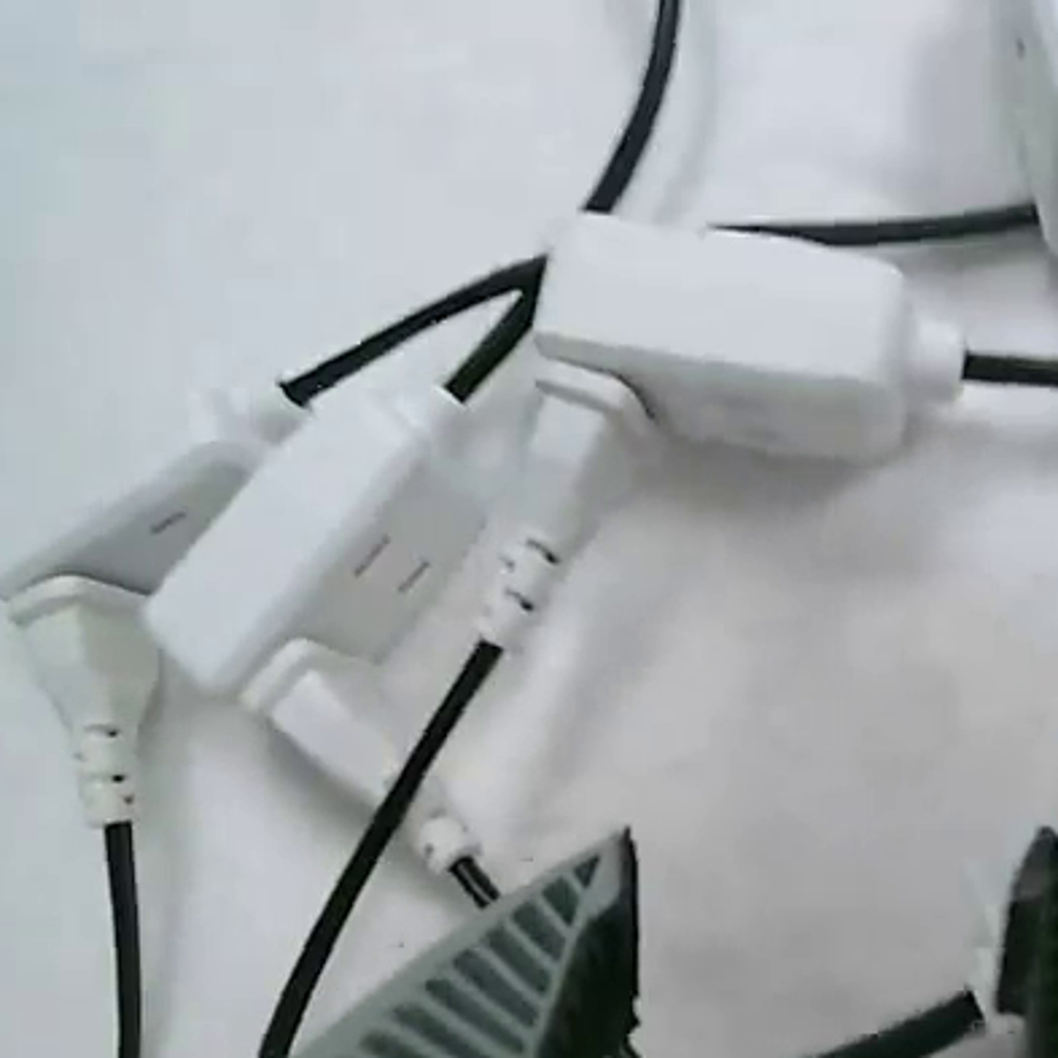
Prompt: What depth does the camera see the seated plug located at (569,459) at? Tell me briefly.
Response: The distance from the camera to the seated plug located at (569,459) is 15.4 centimeters.

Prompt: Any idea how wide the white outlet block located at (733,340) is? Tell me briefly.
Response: Width-wise, the white outlet block located at (733,340) comes in at 2.6 centimeters.

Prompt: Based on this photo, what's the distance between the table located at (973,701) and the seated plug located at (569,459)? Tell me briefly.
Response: From the table located at (973,701) to the seated plug located at (569,459) it is 5.8 centimeters.

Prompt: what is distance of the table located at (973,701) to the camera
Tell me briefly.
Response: Measured from the camera, the table located at (973,701) is 14.7 centimeters away.

